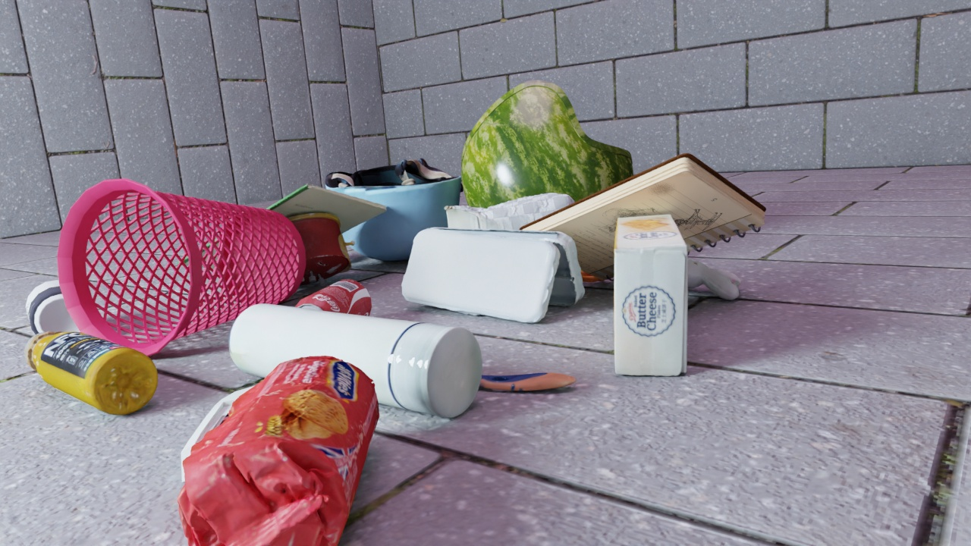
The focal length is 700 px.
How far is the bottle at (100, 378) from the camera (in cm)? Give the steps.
Edges: (26, 348), (155, 391)
Physical size across the view ≈ 11.9 cm
Size in the image = √((155 − 26)² + (391 − 348)²) = 136 px
Distance = focal length × physical size ÷ size in the image = 700 × 11.9 ÷ 136 = 61.2 cm
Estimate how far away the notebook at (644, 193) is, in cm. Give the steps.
Edges: (522, 228), (765, 208)
Physical size across the view ≈ 27.1 cm
Size in the image = √((765 − 522)² + (228 − 208)²) = 244 px
Distance = focal length × physical size ÷ size in the image = 700 × 27.1 ÷ 244 = 77.7 cm
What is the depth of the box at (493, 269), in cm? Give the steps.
Edges: (403, 276), (583, 283)
Physical size across the view ≈ 20.4 cm
Size in the image = √((583 − 403)² + (283 − 276)²) = 180 px
Distance = focal length × physical size ÷ size in the image = 700 × 20.4 ÷ 180 = 79.3 cm
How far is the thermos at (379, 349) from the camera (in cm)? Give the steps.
Edges: (229, 335), (479, 378)
Physical size across the view ≈ 20.4 cm
Size in the image = √((479 − 229)² + (378 − 335)²) = 254 px
Distance = focal length × physical size ÷ size in the image = 700 × 20.4 ÷ 254 = 56.2 cm
